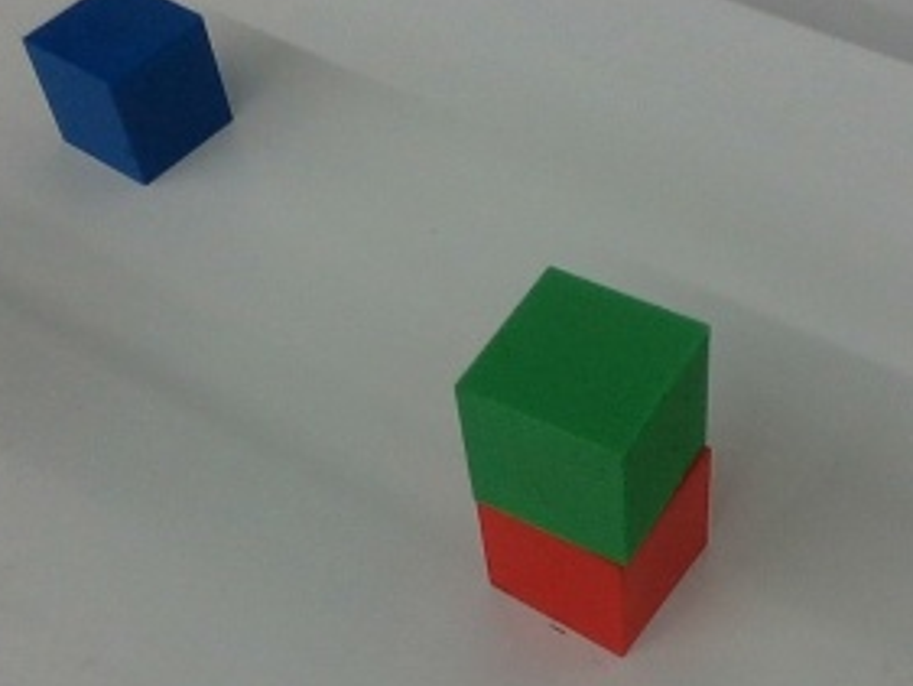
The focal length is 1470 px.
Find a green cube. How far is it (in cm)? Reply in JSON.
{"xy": [583, 388], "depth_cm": 38.2}
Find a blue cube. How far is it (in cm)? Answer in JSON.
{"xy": [121, 53], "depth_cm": 56.1}
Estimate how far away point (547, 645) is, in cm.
45.9
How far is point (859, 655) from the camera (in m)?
0.450
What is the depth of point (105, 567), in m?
0.492
